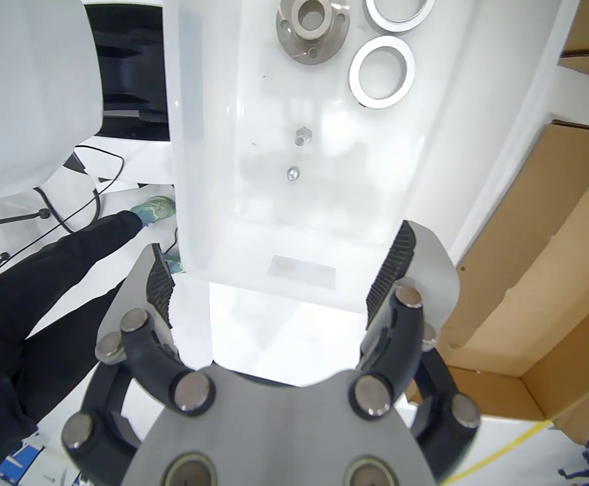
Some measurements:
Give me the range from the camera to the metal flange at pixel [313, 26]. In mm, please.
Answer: 165mm
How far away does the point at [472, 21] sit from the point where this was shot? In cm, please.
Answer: 15.6cm
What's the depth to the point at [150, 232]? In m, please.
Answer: 1.211m
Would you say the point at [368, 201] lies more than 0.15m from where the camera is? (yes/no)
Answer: yes
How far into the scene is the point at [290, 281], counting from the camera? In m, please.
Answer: 0.203m
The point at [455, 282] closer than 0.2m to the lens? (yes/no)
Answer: yes
